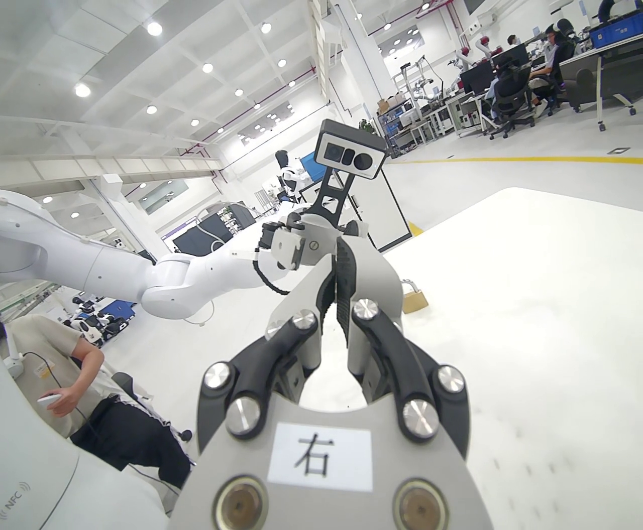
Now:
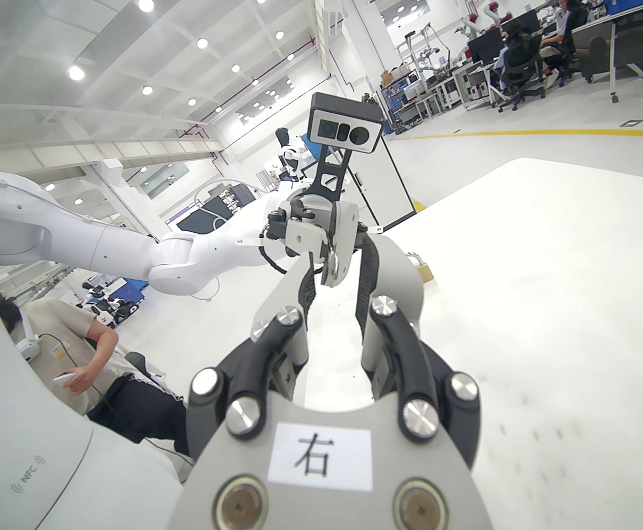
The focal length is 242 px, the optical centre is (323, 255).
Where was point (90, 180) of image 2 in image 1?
[88, 195]
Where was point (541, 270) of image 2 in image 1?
[533, 298]
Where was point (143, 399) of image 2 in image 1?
[129, 422]
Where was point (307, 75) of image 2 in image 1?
[307, 101]
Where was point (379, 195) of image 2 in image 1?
[375, 217]
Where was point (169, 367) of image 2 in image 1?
[156, 389]
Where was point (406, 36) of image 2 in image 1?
[401, 67]
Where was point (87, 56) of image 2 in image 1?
[94, 74]
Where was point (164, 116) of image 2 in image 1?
[167, 134]
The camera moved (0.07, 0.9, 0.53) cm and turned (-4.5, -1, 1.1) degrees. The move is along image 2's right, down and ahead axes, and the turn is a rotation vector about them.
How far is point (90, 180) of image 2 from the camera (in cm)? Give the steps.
Same point in image 1: (88, 195)
Lens distortion: too large to triangulate
Estimated depth ≈ 414.7 cm
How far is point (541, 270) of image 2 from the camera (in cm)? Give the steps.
Same point in image 1: (533, 298)
Lens distortion: too large to triangulate
Estimated depth ≈ 29.6 cm
